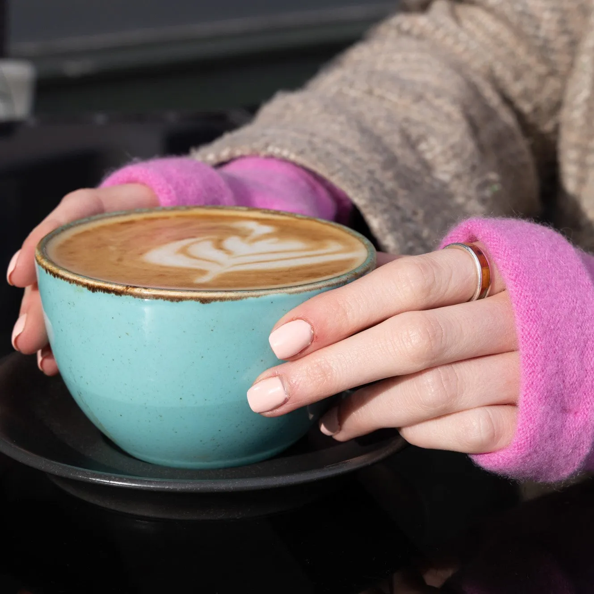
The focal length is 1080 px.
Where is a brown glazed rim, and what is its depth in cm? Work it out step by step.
Location: (189, 292)
Edges: (35, 258), (375, 263)
Size in pixels = √((375 - 35)² + (263 - 258)²) = 340 px
Actual size ≈ 10.5 cm
Distance = focal length × actual size / size in pixels = 1080 × 10.5 / 340 = 33.4 cm
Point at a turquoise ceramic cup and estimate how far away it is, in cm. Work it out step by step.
Location: (174, 362)
Edges: (48, 328), (314, 407)
Size in pixels = √((314 - 48)² + (407 - 328)²) = 277 px
Actual size ≈ 8.8 cm
Distance = focal length × actual size / size in pixels = 1080 × 8.8 / 277 = 34.3 cm
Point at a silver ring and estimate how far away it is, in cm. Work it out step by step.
Location: (479, 269)
Edges: (467, 243), (487, 296)
Size in pixels = √((487 - 467)² + (296 - 243)²) = 57 px
Actual size ≈ 1.9 cm
Distance = focal length × actual size / size in pixels = 1080 × 1.9 / 57 = 36.0 cm
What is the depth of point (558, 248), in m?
0.370
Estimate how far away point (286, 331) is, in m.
0.335
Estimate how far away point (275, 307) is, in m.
0.334
